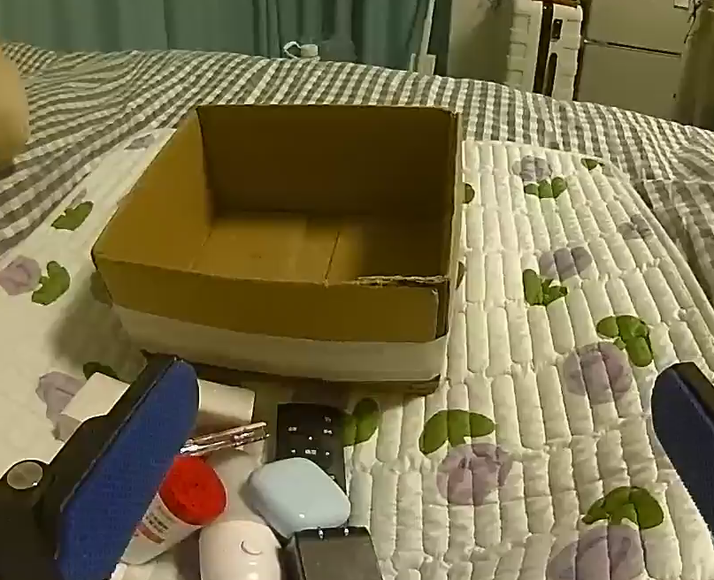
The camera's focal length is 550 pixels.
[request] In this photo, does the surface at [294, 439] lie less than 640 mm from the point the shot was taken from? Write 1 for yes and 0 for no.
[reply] 1
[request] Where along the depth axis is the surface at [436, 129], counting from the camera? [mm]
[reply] 415
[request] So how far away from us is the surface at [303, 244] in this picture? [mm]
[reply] 470
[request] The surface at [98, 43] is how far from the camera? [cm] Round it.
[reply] 135
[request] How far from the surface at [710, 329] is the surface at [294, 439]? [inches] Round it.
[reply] 11
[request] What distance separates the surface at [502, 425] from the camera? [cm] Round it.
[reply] 33
